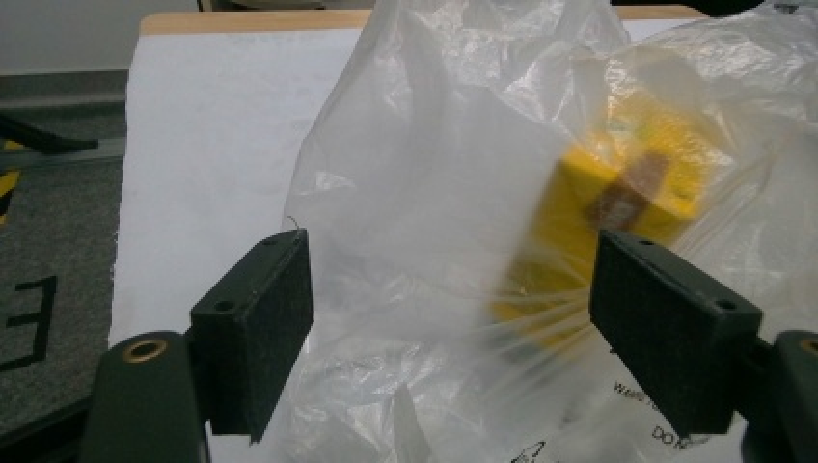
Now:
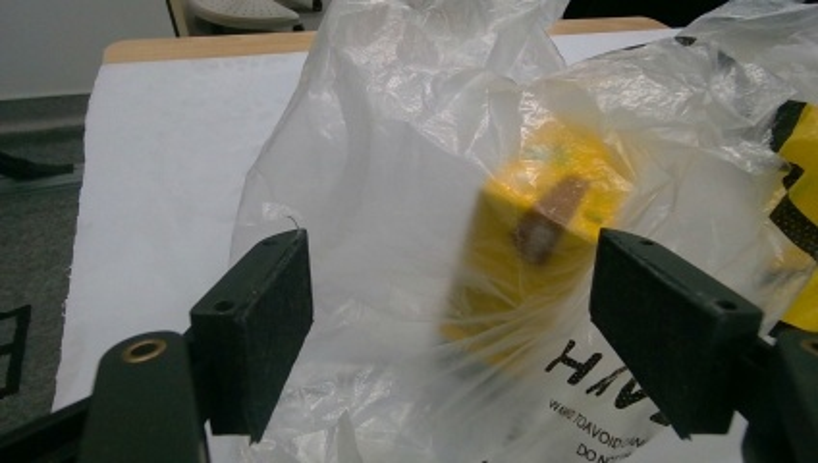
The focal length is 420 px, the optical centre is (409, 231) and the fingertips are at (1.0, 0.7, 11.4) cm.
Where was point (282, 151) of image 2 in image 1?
[341, 119]
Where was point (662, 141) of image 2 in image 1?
[763, 114]
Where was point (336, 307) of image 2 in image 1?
[388, 281]
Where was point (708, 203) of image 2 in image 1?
[807, 182]
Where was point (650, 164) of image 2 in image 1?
[748, 139]
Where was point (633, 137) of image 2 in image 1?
[733, 109]
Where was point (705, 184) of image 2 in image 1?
[802, 162]
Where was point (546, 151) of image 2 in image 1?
[635, 122]
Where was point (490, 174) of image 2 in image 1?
[577, 143]
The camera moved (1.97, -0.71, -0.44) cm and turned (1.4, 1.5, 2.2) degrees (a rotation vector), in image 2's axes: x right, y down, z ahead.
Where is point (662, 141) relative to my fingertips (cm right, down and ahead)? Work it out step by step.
Match in image 1: (763, 114)
Lens distortion: small
Corrected for the turn = (763, 114) rotated by (-1.4, -1.5, -2.2) degrees = (738, 114)
Parallax in x = 738 - 662 = 76 px
Pixels from centre = 738 - 409 = 329 px
Depth = (focal length × move right - pixels from centre × move ahead) / parallax = (420 × 1.97 - 329 × (-0.44)) / 76 = (827.4 - (-144.76)) / 76 = 972.16 / 76 = 12.8 cm
Right of the camera = (x - centre x) × depth / focal length = (662 - 409) × 12.8 / 420 = 7.7 cm
Down from the camera = (y - centre y) × depth / focal length = (141 - 231) × 12.8 / 420 = -2.7 cm
Offset = (right, down, depth) - fingertips = (7.7, -2.7, 12.8) - (1.0, 0.7, 11.4) = (6.7, -3.4, 1.4) cm
Between the fingers? no
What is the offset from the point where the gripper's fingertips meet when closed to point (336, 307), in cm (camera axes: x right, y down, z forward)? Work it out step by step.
Match in image 1: (388, 281)
Lens distortion: small
Corrected for the turn = (388, 281) rotated by (-1.4, -1.5, -2.2) degrees = (379, 293)
Parallax in x = 379 - 336 = 43 px
Pixels from centre = 379 - 409 = -30 px
Depth = (focal length × move right - pixels from centre × move ahead) / parallax = (420 × 1.97 - (-30) × (-0.44)) / 43 = (827.4 - 13.2) / 43 = 814.2 / 43 = 18.9 cm
Right of the camera = (x - centre x) × depth / focal length = (336 - 409) × 18.9 / 420 = -3.3 cm
Down from the camera = (y - centre y) × depth / focal length = (307 - 231) × 18.9 / 420 = 3.4 cm
Offset = (right, down, depth) - fingertips = (-3.3, 3.4, 18.9) - (1.0, 0.7, 11.4) = (-4.3, 2.7, 7.5) cm
Between the fingers? no
